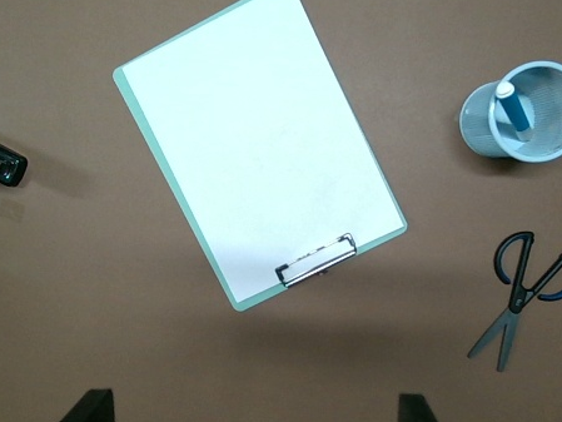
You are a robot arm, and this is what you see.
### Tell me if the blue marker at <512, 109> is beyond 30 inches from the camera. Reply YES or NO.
NO

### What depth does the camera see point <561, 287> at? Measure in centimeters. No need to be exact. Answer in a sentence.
The distance between the lens and point <561, 287> is 53 centimeters.

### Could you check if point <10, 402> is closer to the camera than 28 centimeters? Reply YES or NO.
NO

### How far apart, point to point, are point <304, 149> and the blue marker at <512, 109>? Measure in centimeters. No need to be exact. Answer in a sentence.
The straight-line distance between point <304, 149> and the blue marker at <512, 109> is 21 centimeters.

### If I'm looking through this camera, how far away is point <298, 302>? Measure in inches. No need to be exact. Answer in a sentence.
Point <298, 302> lies at roughly 22 inches from the camera.

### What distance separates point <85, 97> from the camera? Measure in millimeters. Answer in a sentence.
The camera is separated from point <85, 97> by 559 millimeters.

